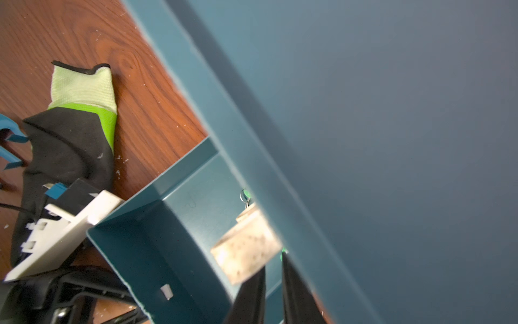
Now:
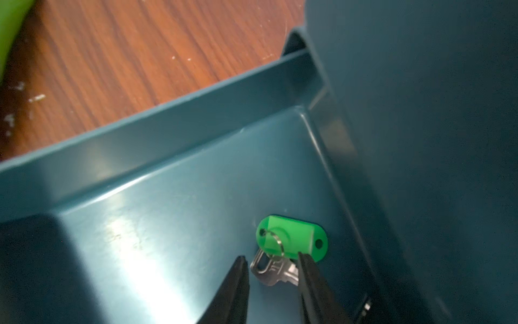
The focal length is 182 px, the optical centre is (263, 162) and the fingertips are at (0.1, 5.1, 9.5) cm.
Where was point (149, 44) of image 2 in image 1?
[165, 123]
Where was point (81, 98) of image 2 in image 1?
[142, 156]
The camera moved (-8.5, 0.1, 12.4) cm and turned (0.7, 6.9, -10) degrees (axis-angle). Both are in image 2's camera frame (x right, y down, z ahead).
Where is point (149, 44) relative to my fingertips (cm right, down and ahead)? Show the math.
Same point in image 1: (165, 123)
Lens distortion: small
Corrected for the turn = (165, 123) rotated by (-0.7, -6.9, 10) degrees = (144, 103)
Shift in y = 103 − 44 = 59 px
Pixels from centre = 103 − 162 = -59 px
Depth = (focal length × move down − pixels from centre × move ahead) / shift = (182 × 0.1 − (-59) × 12.4) / 59 = (18.2 − (-731.6)) / 59 = 749.8 / 59 = 12.7 cm
Right of the camera ≈ -8.0 cm
Down from the camera ≈ -7.7 cm
From the fingertips = (right, down, depth) − fingertips = (-8.0, -7.7, 12.7) − (0.1, 5.1, 9.5) = (-8.1, -12.8, 3.2) cm
Between the fingers? no
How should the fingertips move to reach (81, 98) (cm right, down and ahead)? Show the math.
Same point in image 1: (142, 156)
Lens distortion: small
Corrected for the turn = (142, 156) rotated by (-0.7, -6.9, 10) degrees = (111, 133)
Shift in y = 133 − 98 = 35 px
Pixels from centre = 133 − 162 = -29 px
Depth = (focal length × move down − pixels from centre × move ahead) / shift = (182 × 0.1 − (-29) × 12.4) / 35 = (18.2 − (-359.6)) / 35 = 377.8 / 35 = 10.8 cm
Right of the camera ≈ -10.9 cm
Down from the camera ≈ -3.6 cm
From the fingertips = (right, down, depth) − fingertips = (-10.9, -3.6, 10.8) − (0.1, 5.1, 9.5) = (-11.0, -8.7, 1.3) cm
Between the fingers? no
